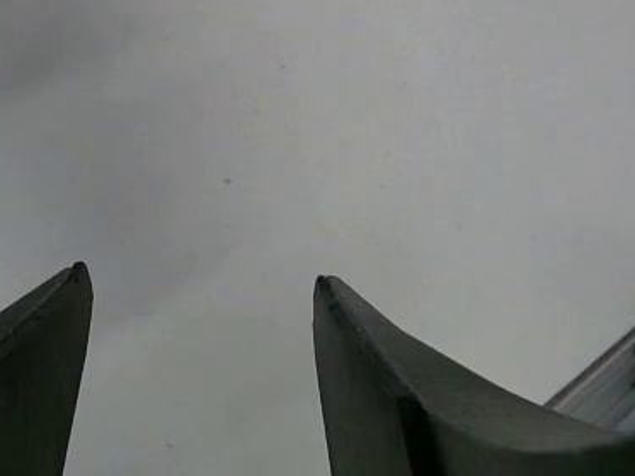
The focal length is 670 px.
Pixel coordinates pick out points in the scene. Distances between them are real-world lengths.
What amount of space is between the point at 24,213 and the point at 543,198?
1.148 feet

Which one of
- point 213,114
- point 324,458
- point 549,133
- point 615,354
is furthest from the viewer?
point 615,354

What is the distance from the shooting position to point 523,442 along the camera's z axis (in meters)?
0.065

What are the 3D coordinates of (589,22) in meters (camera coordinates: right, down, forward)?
(0.183, -0.147, 0.471)

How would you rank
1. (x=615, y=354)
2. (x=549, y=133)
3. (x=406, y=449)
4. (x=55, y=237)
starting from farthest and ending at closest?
1. (x=615, y=354)
2. (x=549, y=133)
3. (x=55, y=237)
4. (x=406, y=449)

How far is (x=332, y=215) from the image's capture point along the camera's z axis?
1.243 feet

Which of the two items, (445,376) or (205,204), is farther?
(205,204)

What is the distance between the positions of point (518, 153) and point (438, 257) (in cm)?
9.1

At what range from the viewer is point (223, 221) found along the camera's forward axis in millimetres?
338

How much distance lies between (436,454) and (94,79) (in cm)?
25.6

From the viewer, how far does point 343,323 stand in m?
0.118

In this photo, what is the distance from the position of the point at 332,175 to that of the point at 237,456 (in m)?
0.167

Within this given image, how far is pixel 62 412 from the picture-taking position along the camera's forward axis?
123 mm

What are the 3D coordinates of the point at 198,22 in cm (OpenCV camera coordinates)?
(-5.6, -10.2, 30.5)

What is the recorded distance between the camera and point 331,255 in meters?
0.384

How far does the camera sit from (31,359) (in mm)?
102

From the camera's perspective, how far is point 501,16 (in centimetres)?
42.0

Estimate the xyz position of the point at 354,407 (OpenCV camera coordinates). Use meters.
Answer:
(0.006, 0.026, 0.107)

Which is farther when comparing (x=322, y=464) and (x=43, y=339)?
(x=322, y=464)

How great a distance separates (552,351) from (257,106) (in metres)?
0.320

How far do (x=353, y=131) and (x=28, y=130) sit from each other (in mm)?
177

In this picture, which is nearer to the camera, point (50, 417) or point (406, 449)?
point (406, 449)

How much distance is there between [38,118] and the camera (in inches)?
10.71
